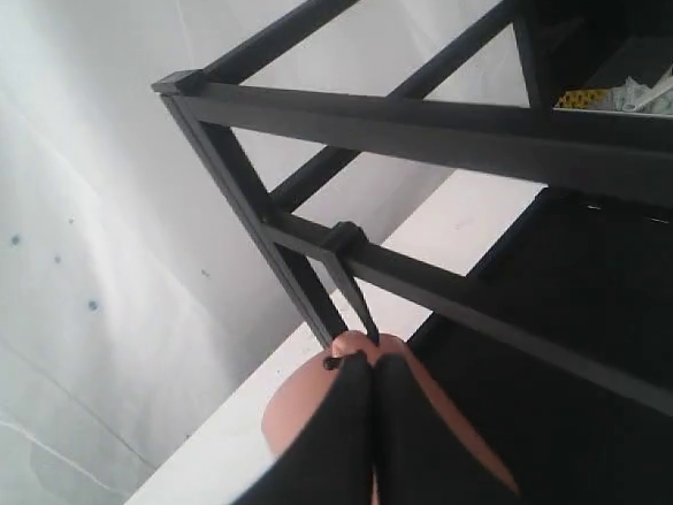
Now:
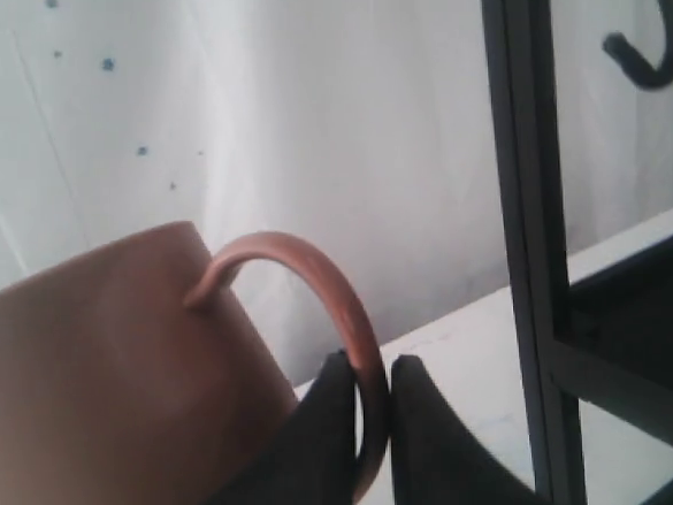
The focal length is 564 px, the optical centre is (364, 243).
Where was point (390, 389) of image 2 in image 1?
on the gripper
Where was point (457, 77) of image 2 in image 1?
[306, 72]
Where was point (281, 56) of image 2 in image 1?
[136, 112]
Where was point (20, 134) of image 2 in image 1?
out of view
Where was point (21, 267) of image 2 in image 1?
out of view
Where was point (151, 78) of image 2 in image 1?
[19, 174]
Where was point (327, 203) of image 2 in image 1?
[220, 220]
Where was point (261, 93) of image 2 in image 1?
[128, 150]
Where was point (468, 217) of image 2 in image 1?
[350, 187]
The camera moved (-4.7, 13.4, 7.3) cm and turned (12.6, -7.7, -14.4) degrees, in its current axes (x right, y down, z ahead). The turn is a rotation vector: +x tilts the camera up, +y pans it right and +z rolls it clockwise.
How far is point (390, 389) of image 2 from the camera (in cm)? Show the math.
In image 1: it moves with the camera, so can't triangulate
Depth ≈ 9.9 cm
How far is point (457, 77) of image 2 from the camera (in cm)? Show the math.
In image 1: (306, 72)
Lens distortion: small
With the camera's turn undone = (306, 72) rotated by (-12.6, 7.7, 14.4) degrees = (410, 201)
Parallax in y = 201 - 77 = 124 px
Pixels from centre = 201 - 243 = -42 px
Depth = (focal length · move down - pixels from centre · move ahead) / parallax = (564 · 13.4 - (-42) · 7.3) / 124 = (7557.6 - (-306.6)) / 124 = 7864.2 / 124 = 63.4 cm
